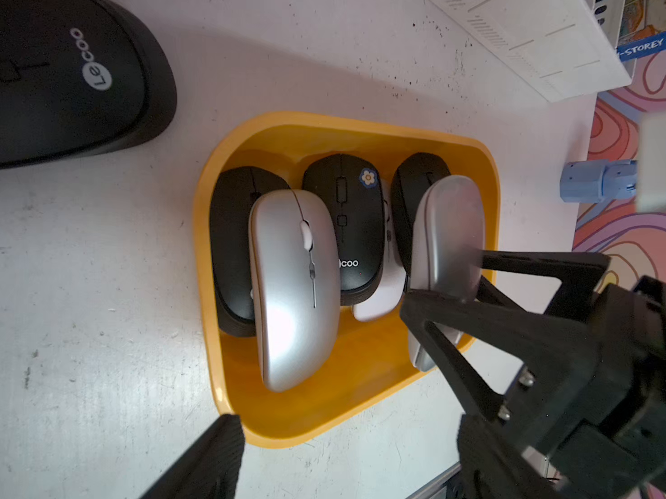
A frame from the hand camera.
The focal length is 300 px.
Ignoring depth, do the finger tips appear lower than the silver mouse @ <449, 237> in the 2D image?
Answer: yes
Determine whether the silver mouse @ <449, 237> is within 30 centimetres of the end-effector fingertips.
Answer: yes
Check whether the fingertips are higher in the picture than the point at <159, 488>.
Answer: yes
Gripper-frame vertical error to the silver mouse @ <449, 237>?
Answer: up 2.2 centimetres
